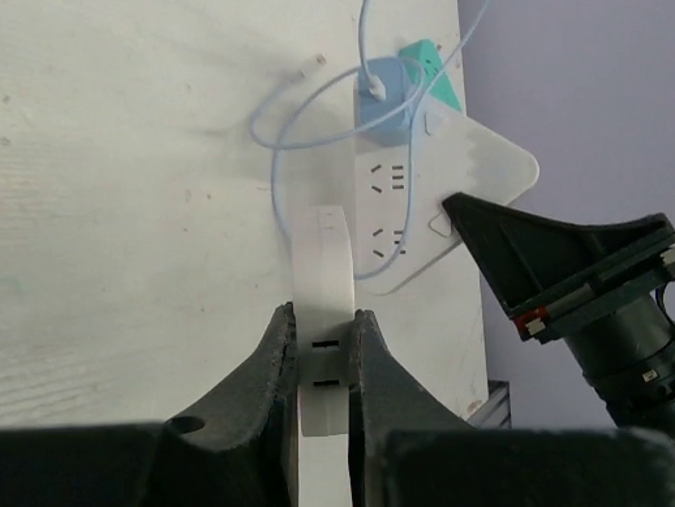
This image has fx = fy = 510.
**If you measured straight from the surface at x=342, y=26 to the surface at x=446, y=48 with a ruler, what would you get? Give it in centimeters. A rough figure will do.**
Going straight from the surface at x=342, y=26 to the surface at x=446, y=48 covers 24 cm.

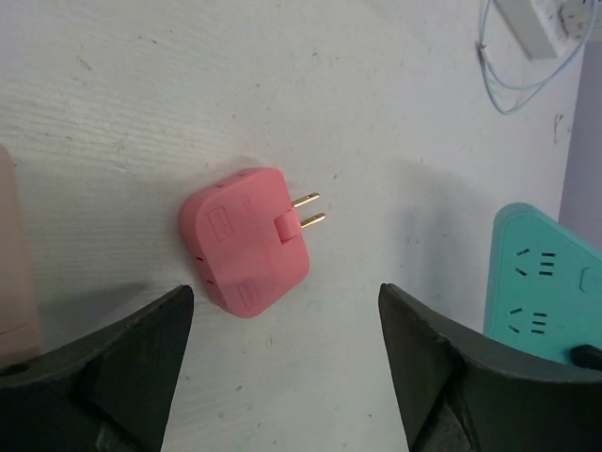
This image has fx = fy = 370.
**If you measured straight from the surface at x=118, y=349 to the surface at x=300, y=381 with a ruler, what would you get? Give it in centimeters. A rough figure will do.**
Going straight from the surface at x=118, y=349 to the surface at x=300, y=381 covers 16 cm.

